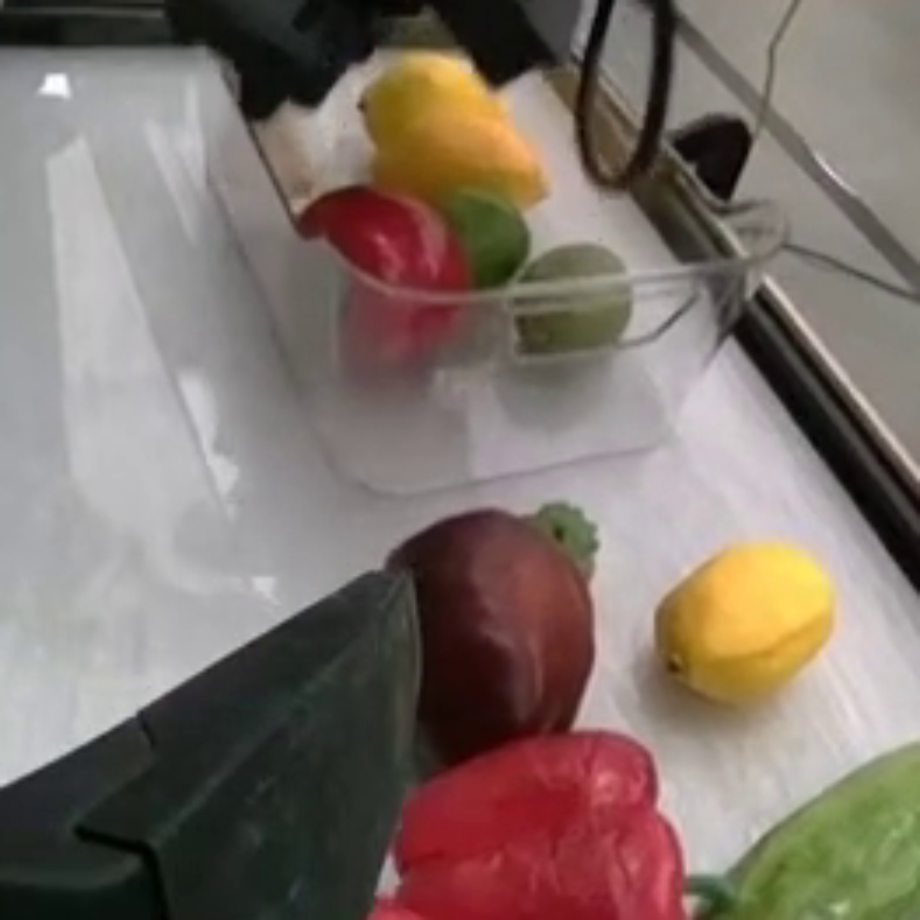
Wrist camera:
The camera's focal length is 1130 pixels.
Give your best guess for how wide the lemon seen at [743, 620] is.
Around 6.4 cm across.

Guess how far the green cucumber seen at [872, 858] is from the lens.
Looks like 32.3 cm.

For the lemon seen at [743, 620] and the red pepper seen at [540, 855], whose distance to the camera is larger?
The lemon, by depth.

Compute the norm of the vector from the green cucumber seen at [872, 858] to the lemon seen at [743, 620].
The distance is about 8.6 cm.

